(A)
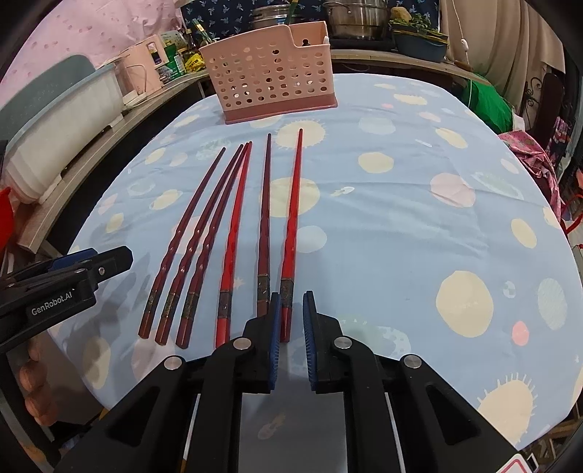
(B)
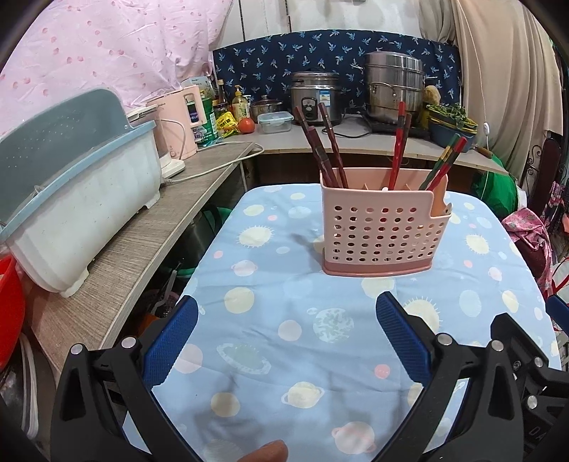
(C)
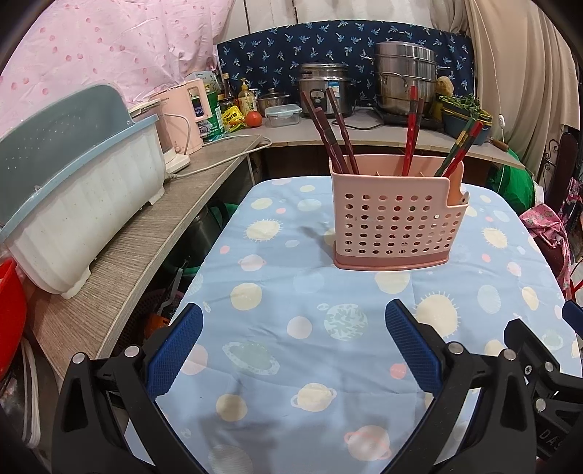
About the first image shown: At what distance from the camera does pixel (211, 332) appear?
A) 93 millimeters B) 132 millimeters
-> B
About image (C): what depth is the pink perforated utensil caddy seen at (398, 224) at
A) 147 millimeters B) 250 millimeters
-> B
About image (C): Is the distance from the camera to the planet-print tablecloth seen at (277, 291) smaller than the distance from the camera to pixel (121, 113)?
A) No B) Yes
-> B
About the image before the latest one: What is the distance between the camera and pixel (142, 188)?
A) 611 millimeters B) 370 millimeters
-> B
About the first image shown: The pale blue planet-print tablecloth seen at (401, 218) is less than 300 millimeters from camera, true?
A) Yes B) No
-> A
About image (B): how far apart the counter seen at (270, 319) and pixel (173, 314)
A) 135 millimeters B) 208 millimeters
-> B
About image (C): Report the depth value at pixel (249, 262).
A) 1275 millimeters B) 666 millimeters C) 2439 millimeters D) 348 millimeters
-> D
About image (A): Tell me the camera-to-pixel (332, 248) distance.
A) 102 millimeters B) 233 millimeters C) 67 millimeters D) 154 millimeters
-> D
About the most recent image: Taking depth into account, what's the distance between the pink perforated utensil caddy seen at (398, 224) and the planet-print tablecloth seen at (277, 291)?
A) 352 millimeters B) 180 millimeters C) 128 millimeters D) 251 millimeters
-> B
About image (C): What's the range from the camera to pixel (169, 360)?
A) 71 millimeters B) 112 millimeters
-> A
